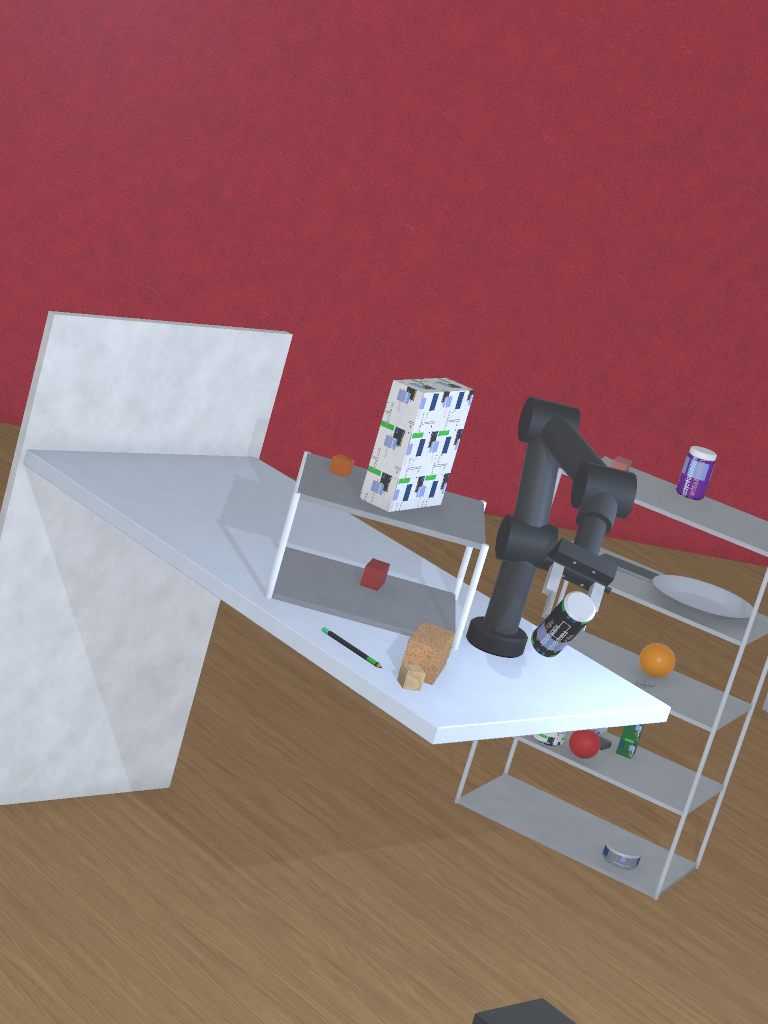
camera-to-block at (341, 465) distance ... 3.8 m
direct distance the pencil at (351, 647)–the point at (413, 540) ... 3.5 m
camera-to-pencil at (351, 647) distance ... 3.5 m
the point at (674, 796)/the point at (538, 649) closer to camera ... the point at (538, 649)
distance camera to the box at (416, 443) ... 3.6 m
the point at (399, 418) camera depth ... 3.6 m
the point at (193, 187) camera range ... 6.9 m
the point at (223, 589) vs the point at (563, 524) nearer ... the point at (223, 589)
